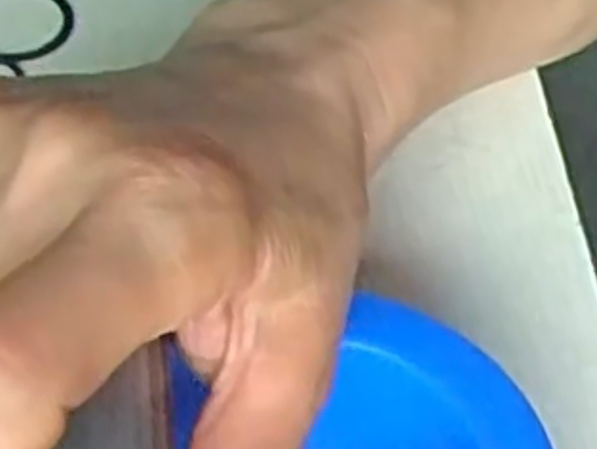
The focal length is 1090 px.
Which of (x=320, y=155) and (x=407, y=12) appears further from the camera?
(x=407, y=12)

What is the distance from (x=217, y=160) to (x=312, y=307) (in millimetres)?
38

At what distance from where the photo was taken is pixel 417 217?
29.5 centimetres

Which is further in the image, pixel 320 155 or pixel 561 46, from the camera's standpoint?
pixel 561 46

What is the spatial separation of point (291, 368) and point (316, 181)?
0.035 metres

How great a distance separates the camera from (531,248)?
0.957 ft

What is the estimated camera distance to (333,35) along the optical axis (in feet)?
0.786

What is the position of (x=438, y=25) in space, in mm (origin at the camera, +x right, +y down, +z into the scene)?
(32, -46, 258)

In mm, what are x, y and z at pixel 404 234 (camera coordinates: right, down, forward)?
(28, 3, 291)

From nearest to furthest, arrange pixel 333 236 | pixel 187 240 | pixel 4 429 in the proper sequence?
pixel 4 429, pixel 187 240, pixel 333 236

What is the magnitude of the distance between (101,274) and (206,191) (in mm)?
24

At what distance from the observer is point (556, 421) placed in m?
0.256

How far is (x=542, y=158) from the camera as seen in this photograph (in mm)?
312

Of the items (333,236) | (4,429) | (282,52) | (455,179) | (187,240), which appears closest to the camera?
(4,429)

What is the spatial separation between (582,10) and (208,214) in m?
0.179

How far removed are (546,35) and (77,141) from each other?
6.74 inches

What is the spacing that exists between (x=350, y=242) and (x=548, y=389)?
0.081 m

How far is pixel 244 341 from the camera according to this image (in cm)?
19.4

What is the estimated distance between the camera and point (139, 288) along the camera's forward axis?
15.7 centimetres

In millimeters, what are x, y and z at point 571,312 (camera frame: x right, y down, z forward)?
(69, 23, 279)

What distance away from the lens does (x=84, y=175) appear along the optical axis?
0.168m

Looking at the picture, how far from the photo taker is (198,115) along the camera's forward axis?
0.625ft

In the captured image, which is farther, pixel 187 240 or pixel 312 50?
pixel 312 50
